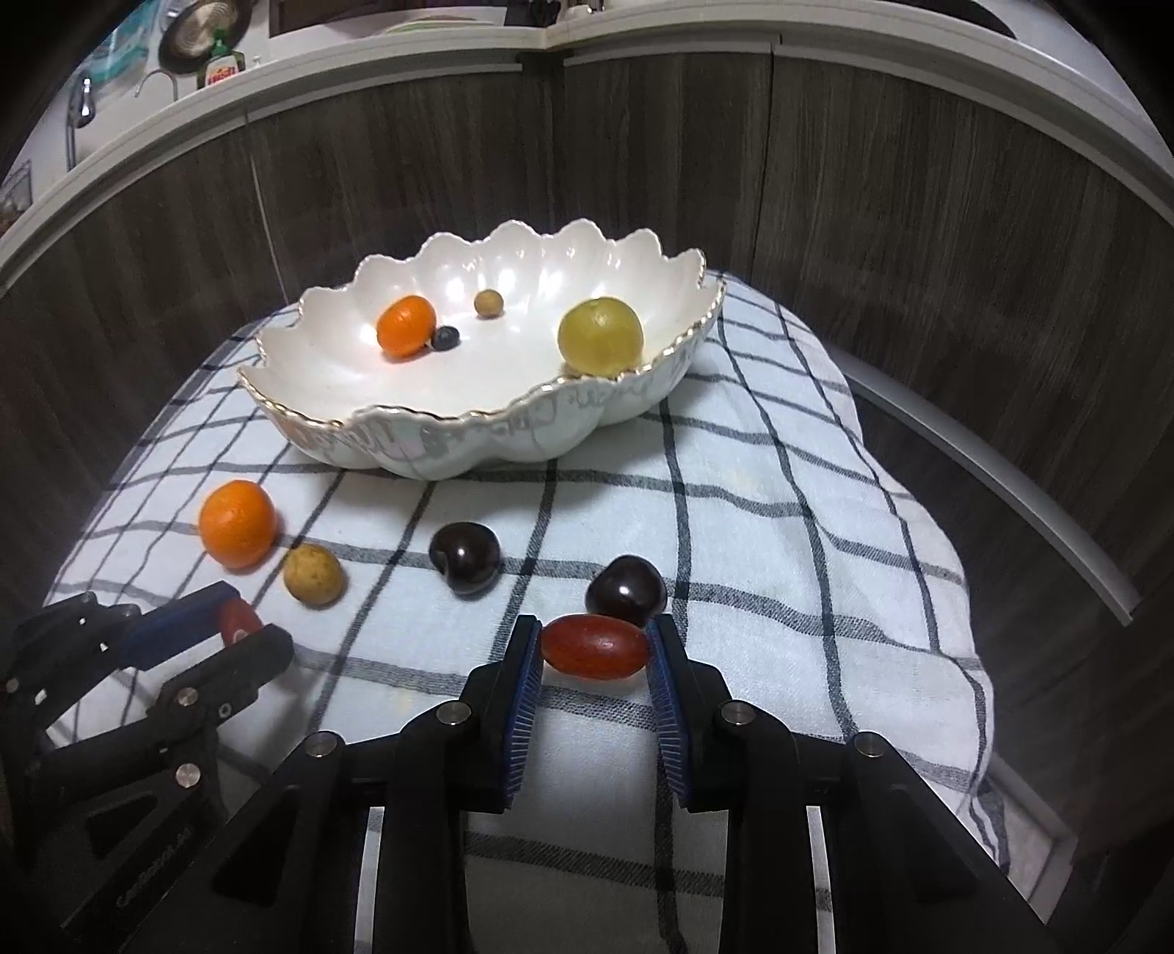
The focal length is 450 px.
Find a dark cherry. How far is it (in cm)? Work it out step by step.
Pixel: (467, 551)
Endpoints: (446, 525), (489, 585)
Span in the image = √((489 - 446)² + (585 - 525)²) = 74 px
Real span ≈ 2.8 cm
Distance from the camera = focal length × real span / span in the image = 450 × 2.8 / 74 = 17.0 cm
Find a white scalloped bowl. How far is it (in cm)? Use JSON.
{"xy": [430, 415], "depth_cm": 14.2}
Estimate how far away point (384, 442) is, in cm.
14.8
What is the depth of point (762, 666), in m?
0.143
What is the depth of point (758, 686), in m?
0.138
